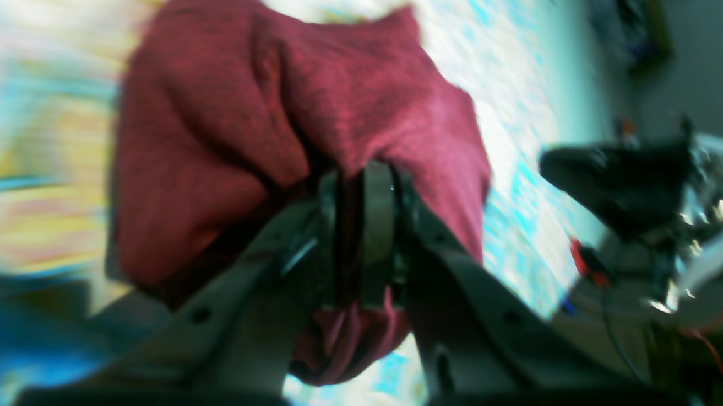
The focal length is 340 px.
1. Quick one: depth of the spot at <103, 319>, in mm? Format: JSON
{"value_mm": 128}
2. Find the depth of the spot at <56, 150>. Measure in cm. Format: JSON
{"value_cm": 12.3}
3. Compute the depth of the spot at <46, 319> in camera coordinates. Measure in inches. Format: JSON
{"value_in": 4.6}
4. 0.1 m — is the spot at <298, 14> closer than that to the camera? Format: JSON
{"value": false}
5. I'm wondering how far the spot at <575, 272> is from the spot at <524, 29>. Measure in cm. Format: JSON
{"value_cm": 41.1}
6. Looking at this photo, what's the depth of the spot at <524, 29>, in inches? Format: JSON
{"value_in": 22.0}
